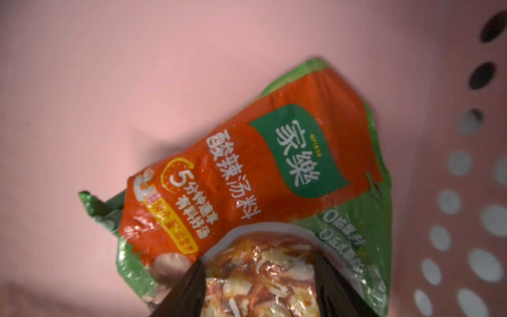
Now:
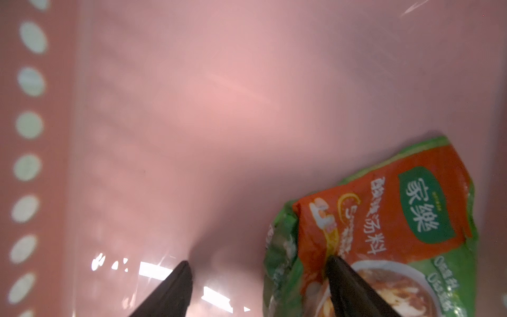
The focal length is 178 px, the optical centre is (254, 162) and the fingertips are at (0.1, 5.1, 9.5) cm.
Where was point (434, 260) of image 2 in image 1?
[323, 216]
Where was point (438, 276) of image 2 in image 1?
[334, 232]
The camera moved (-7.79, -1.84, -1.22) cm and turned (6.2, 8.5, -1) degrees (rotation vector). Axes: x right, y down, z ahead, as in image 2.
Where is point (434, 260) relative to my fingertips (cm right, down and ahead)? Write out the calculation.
Match in image 1: (323, 216)
Lens distortion: small
With the camera's turn undone = (323, 216) rotated by (-6.2, -8.5, 1) degrees = (295, 236)
Disparity in x = 295 - 434 = -139 px
Pixels from centre = 295 - 254 = 41 px
Depth = (focal length · move right - pixels from centre · move ahead) / disparity = (178 · (-7.79) - 41 · (-1.22)) / (-139) = (-1386.62 - (-50.02)) / (-139) = -1336.6 / (-139) = 9.6 cm
Right of the camera ≈ 9.8 cm
Down from the camera ≈ 5.0 cm
From the fingertips = (right, down, depth) - fingertips = (9.8, 5.0, 9.6) - (0.1, 5.1, 9.5) = (9.7, -0.1, 0.1) cm
If I closed now, would that point be between the fingertips? no
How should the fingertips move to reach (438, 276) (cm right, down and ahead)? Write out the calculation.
Match in image 1: (334, 232)
Lens distortion: small
With the camera's turn undone = (334, 232) rotated by (-6.2, -8.5, 1) degrees = (306, 252)
Disparity in x = 306 - 438 = -132 px
Pixels from centre = 306 - 254 = 52 px
Depth = (focal length · move right - pixels from centre · move ahead) / disparity = (178 · (-7.79) - 52 · (-1.22)) / (-132) = (-1386.62 - (-63.44)) / (-132) = -1323.18 / (-132) = 10.0 cm
Right of the camera ≈ 10.4 cm
Down from the camera ≈ 5.9 cm
From the fingertips = (right, down, depth) - fingertips = (10.4, 5.9, 10.0) - (0.1, 5.1, 9.5) = (10.3, 0.8, 0.5) cm
If I closed now, would that point be between the fingertips? no
